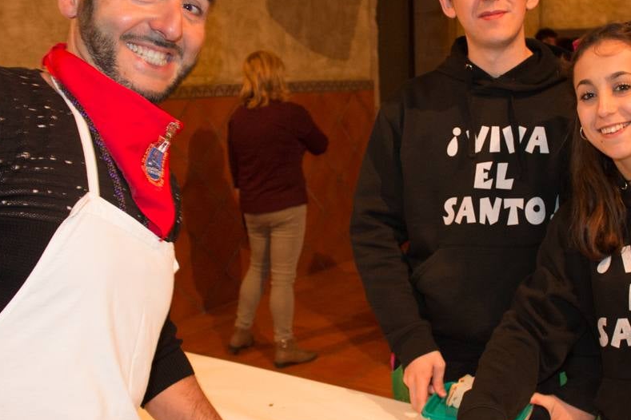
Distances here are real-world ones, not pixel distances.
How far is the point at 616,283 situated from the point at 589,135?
1.02ft

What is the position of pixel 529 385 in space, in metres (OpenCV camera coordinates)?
(0.44, 0.36, 1.47)

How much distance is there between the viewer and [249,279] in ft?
14.2

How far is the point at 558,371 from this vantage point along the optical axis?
174cm

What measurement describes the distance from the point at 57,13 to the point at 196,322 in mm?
2017

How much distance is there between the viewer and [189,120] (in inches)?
190

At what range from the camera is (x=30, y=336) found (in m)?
0.90

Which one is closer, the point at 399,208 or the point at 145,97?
the point at 145,97

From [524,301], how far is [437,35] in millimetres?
6362

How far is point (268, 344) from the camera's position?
4.50 meters

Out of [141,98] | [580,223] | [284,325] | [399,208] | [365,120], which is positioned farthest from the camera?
[365,120]

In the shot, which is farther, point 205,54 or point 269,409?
point 205,54

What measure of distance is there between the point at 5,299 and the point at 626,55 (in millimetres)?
1220

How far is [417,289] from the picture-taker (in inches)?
72.2

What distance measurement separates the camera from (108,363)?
950 millimetres

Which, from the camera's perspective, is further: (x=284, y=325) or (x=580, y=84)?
(x=284, y=325)

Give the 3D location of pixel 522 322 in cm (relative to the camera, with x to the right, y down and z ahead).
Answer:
(44, 24, 156)

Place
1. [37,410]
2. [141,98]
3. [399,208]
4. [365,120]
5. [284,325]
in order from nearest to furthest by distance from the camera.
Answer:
[37,410]
[141,98]
[399,208]
[284,325]
[365,120]

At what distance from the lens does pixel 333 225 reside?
20.4 feet

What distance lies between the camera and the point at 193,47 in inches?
48.5

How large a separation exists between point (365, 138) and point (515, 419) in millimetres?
5186

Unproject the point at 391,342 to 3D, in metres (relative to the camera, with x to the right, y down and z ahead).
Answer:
(0.18, 0.31, 1.73)

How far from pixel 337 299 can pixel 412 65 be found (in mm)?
3370
